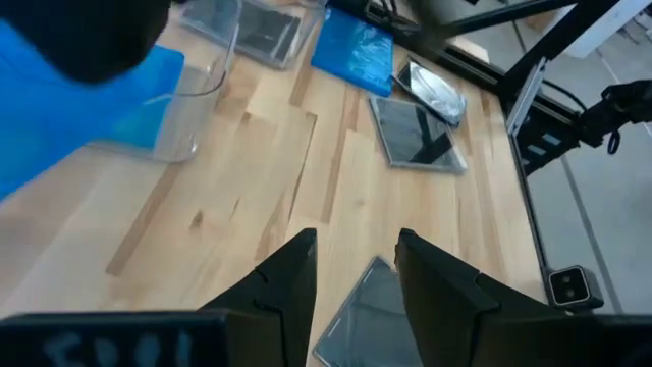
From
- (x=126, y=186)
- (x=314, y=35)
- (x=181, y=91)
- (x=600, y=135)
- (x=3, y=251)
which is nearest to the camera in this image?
(x=3, y=251)

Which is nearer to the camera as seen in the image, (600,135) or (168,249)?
(168,249)

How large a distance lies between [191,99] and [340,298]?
27.5 centimetres

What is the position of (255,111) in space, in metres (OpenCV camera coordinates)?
(-0.091, -0.094, 0.408)

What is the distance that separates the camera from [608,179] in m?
2.698

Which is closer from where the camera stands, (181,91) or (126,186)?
(126,186)

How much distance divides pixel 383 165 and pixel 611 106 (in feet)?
1.981

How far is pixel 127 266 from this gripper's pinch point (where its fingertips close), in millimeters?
239

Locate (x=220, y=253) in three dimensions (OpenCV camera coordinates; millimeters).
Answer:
(-100, 60, 302)

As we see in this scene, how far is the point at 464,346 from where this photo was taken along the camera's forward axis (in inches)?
2.56

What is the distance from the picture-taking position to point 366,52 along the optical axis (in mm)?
568

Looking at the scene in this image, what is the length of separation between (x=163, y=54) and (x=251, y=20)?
19.0cm

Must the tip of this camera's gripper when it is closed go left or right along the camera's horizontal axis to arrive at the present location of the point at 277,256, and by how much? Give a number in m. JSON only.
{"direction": "left", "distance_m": 0.023}

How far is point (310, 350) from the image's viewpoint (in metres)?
0.290

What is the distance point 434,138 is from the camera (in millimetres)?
524

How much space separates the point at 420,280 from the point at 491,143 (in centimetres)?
58.3

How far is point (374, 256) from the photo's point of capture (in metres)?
0.366

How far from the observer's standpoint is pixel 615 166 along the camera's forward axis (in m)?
2.868

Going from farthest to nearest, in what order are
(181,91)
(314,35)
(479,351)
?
(314,35) > (181,91) > (479,351)

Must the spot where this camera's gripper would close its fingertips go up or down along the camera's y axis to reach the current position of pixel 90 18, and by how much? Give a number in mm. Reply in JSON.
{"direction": "up", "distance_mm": 60}

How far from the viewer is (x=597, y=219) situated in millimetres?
2328

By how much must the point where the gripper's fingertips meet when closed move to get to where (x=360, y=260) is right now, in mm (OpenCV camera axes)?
(24, 60, 247)

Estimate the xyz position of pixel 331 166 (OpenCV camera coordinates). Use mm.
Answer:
(3, -26, 410)

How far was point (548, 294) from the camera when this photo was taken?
44.2 cm

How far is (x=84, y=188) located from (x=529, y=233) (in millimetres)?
565

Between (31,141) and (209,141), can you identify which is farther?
(209,141)

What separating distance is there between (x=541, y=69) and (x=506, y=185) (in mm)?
266
